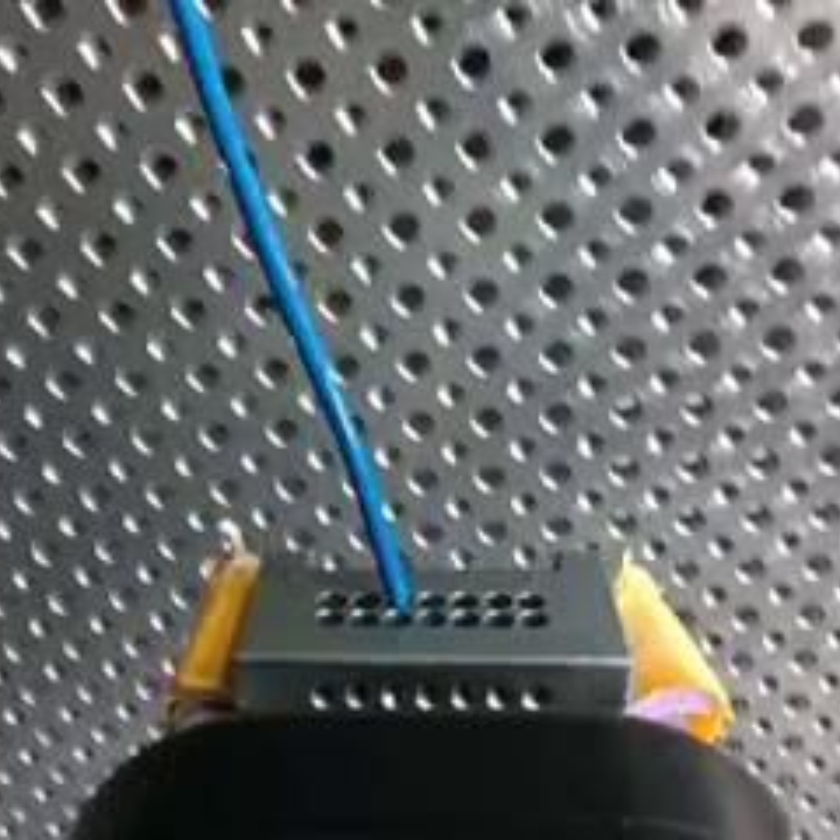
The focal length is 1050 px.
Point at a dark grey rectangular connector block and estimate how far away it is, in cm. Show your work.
Location: (502, 642)
Opposite edges: (243, 633), (621, 633)
Size in the image = 621 - 243 = 378 px
Real size ≈ 3.9 cm
Depth = focal length × real size / size in the image = 1050 × 3.9 / 378 = 10.8 cm
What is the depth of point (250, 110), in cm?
26.1
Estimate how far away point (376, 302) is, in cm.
28.7
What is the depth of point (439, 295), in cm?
28.6
